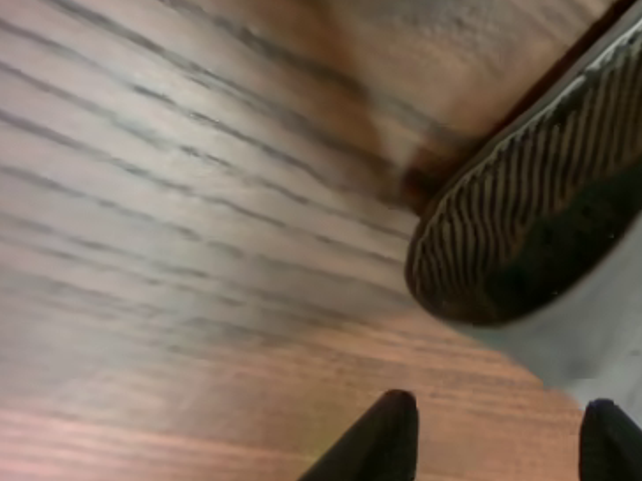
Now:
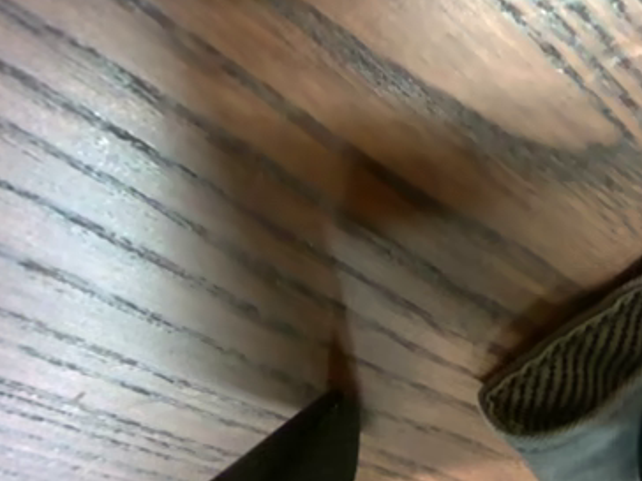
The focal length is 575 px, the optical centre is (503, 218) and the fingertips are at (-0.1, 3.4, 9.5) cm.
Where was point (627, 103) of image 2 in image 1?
out of view
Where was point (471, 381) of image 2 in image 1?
[373, 232]
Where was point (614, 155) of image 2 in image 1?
out of view
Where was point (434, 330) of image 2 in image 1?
[320, 183]
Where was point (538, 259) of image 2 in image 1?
[405, 106]
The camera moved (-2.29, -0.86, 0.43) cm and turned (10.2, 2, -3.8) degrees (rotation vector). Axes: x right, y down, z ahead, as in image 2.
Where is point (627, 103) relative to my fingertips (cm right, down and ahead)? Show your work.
In image 1: out of view, so can't triangulate
Depth by eye ≈ 7.7 cm
Right of the camera = (x - centre x) × depth / focal length = (627 - 503) × 7.7 / 575 = 1.7 cm
Down from the camera = (y - centre y) × depth / focal length = (103 - 218) × 7.7 / 575 = -1.5 cm
Offset = (right, down, depth) - fingertips = (1.7, -1.5, 7.7) - (-0.1, 3.4, 9.5) = (1.8, -4.9, -1.8) cm
If I closed now, would that point be between the fingertips? no
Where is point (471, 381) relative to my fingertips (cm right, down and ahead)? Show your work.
In image 1: (373, 232)
Lens distortion: small
Corrected for the turn = (373, 232) rotated by (-10.2, -2, 3.8) degrees = (345, 327)
Disparity in x = 345 - 471 = -126 px
Pixels from centre = 345 - 503 = -158 px
Depth = (focal length × move right - pixels from centre × move ahead) / disparity = (575 × (-2.29) - (-158) × 0.43) / (-126) = (-1316.75 - (-67.94)) / (-126) = -1248.81 / (-126) = 9.9 cm
Right of the camera = (x - centre x) × depth / focal length = (471 - 503) × 9.9 / 575 = -0.6 cm
Down from the camera = (y - centre y) × depth / focal length = (381 - 218) × 9.9 / 575 = 2.8 cm
Offset = (right, down, depth) - fingertips = (-0.6, 2.8, 9.9) - (-0.1, 3.4, 9.5) = (-0.5, -0.6, 0.4) cm
If I closed now, would that point be between the fingertips? maybe
